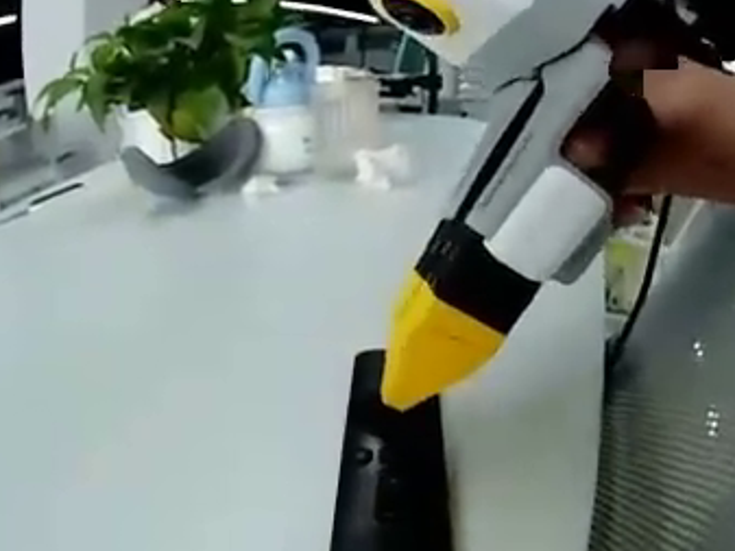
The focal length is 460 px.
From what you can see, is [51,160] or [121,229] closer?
[121,229]

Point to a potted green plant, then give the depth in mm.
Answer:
(188, 64), 515 mm

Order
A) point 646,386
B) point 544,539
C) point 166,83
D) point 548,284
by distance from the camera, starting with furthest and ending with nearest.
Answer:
point 166,83 > point 548,284 > point 646,386 > point 544,539

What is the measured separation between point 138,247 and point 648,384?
42.3cm

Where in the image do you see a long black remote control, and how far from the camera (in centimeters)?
(384,510), 12.7 centimeters

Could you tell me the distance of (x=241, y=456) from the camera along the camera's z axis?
0.557 feet

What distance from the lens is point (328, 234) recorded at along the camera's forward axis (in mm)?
391

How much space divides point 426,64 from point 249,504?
172.5cm

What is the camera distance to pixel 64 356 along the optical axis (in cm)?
24.5

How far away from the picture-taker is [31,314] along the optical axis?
30.6 centimetres

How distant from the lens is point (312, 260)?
34.1 centimetres

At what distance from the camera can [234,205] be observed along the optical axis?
1.618 feet

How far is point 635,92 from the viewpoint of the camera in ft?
0.374

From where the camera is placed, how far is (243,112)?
22.64 inches

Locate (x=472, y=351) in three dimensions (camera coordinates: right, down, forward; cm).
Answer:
(3.1, 2.2, 13.4)

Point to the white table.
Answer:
(68,401)

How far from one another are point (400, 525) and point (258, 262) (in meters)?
0.254

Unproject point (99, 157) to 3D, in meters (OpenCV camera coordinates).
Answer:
(-1.583, -0.805, 2.389)

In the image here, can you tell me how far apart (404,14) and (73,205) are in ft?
2.356

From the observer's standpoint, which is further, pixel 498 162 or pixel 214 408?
pixel 214 408
